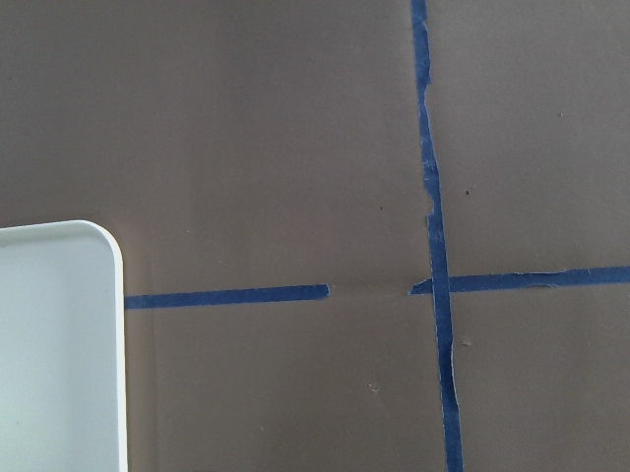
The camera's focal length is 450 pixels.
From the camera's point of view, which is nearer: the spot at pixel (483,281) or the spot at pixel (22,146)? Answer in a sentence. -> The nearer one is the spot at pixel (483,281).
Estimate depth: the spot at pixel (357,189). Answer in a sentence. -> It's roughly 12.0 in from the lens.
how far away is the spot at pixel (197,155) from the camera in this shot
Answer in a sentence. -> It's roughly 13.0 in from the lens.
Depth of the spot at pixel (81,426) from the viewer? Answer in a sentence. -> The depth is 12.9 in.
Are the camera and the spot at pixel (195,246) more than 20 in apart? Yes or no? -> No.
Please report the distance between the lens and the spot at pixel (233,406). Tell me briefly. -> Roughly 12.1 in from the viewpoint.
